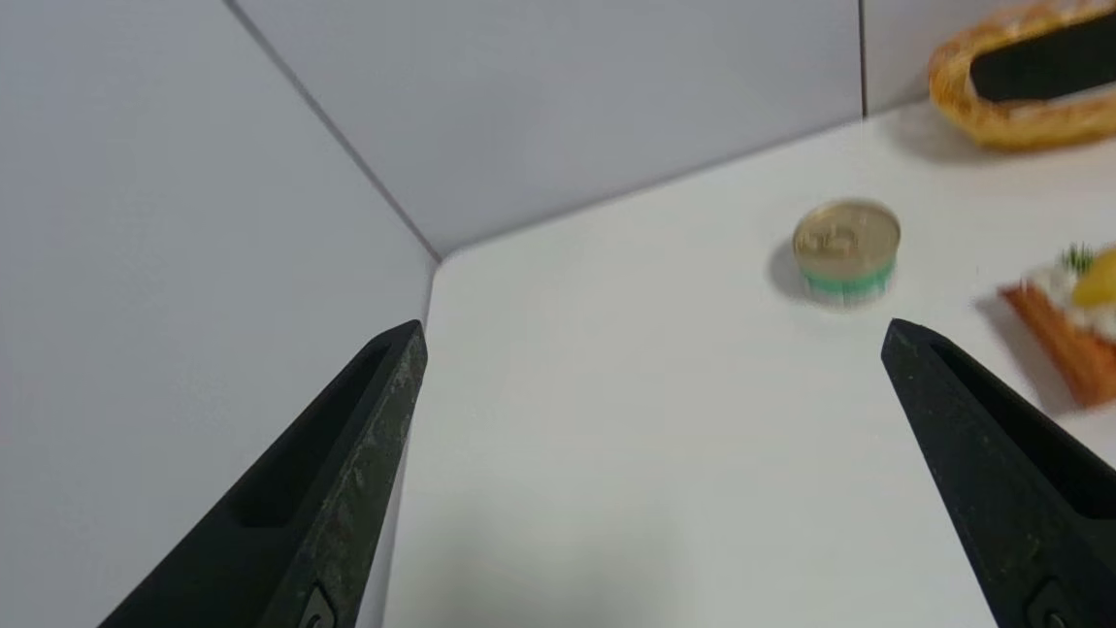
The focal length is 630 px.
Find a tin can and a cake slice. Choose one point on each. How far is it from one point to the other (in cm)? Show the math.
Tin can: at (845, 252), depth ≈ 39.8 cm
Cake slice: at (1107, 310), depth ≈ 30.8 cm
Gap across the image ≈ 10.5 cm
Depth gap = 39.8 - 30.8 = 9.0 cm
Distance = sqrt(gap across the image^2 + depth gap^2) = sqrt(10.5^2 + 9.0^2) = 13.8 cm
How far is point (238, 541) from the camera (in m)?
0.07
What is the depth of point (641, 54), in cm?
45.3
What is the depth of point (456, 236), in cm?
57.8
